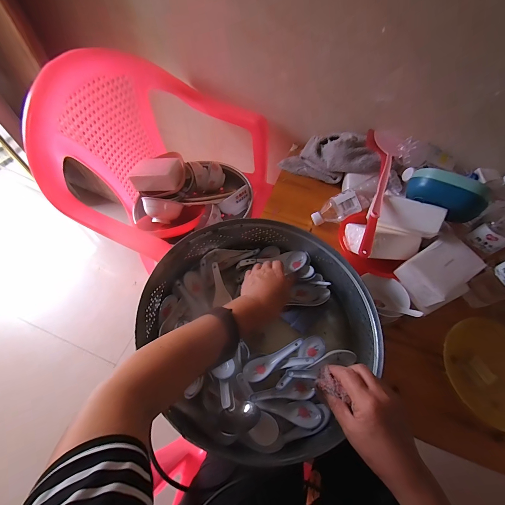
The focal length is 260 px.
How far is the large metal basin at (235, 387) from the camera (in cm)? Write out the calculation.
Edges: (135, 342), (384, 342)
Physical size ≈ 46.6 cm
Size in the image = 384 − 135 = 249 px
Distance from the camera = focal length × physical size / size in the image = 260 × 46.6 / 249 = 48.7 cm
